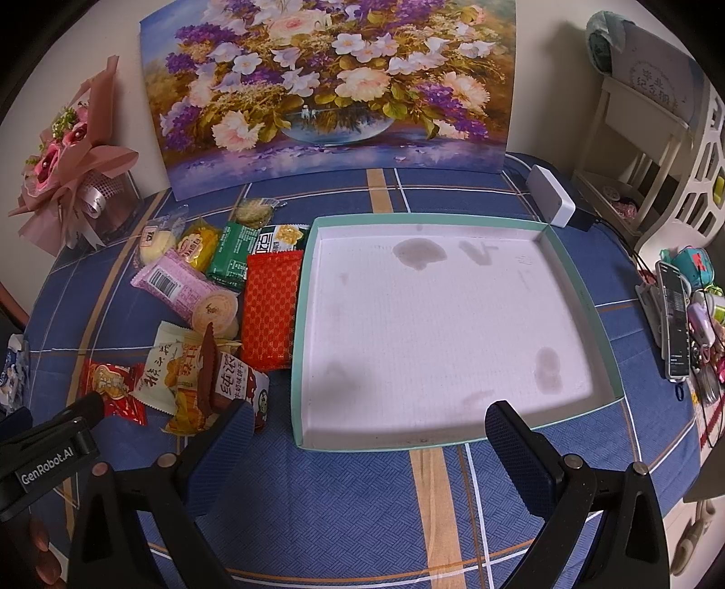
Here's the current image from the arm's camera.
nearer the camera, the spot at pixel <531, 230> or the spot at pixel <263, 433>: the spot at pixel <263, 433>
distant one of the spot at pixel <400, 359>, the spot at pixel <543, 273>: the spot at pixel <543, 273>
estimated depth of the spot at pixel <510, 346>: 23.3 cm
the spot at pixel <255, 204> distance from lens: 32.5 cm
